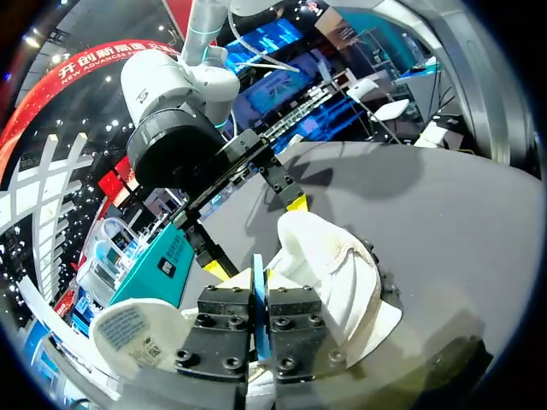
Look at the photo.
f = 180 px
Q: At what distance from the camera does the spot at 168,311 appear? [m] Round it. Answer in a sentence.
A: It's about 0.1 m away.
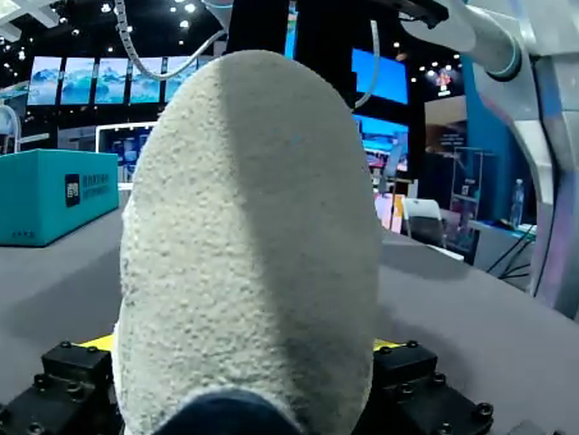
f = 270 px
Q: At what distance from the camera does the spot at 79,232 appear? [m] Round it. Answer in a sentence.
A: It's about 0.4 m away.
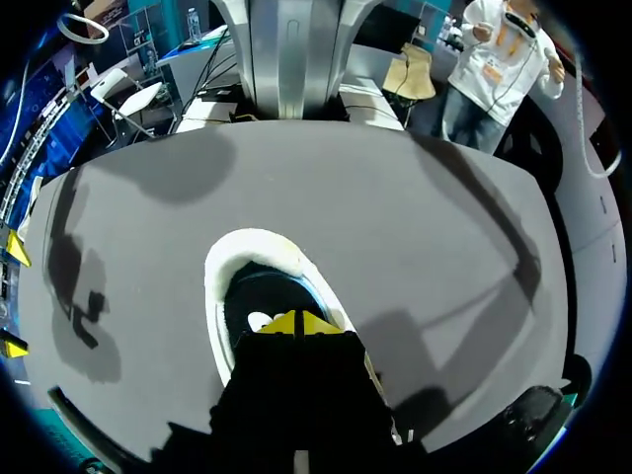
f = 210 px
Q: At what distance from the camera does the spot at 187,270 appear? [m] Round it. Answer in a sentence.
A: It's about 0.2 m away.
